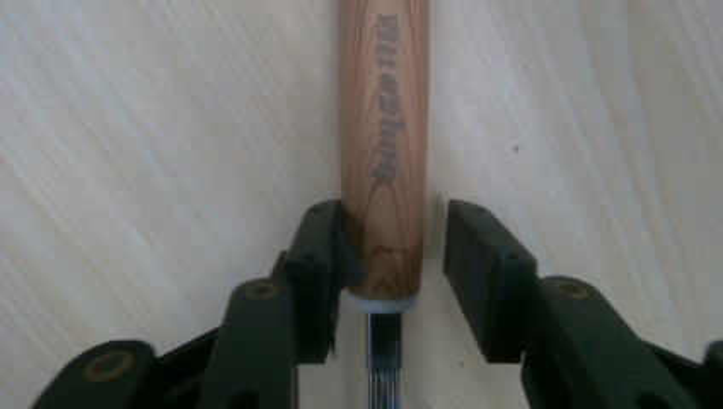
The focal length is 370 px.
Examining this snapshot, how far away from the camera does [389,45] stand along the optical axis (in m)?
0.081

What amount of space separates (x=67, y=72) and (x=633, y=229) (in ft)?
0.587

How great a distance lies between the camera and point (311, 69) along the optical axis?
107 mm

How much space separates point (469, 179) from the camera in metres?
0.114

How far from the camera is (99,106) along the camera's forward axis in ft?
0.362

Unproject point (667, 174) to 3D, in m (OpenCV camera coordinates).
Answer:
(0.094, -0.009, 0.112)

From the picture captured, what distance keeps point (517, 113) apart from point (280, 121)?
7.0 centimetres

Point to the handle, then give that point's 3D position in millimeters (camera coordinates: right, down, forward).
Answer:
(384, 128), at (5, -17, 84)

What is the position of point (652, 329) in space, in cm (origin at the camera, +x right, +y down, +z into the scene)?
(9.8, 4.2, 12.3)

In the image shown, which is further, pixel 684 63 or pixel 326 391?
pixel 326 391

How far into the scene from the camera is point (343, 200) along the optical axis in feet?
0.323

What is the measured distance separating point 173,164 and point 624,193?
14.0cm

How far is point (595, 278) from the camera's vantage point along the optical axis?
12.0cm

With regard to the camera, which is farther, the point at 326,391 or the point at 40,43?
the point at 326,391

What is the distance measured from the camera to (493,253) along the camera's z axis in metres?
0.073

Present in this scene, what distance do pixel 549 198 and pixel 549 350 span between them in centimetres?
6.5

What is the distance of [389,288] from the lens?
92mm

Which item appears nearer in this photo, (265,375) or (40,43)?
(265,375)
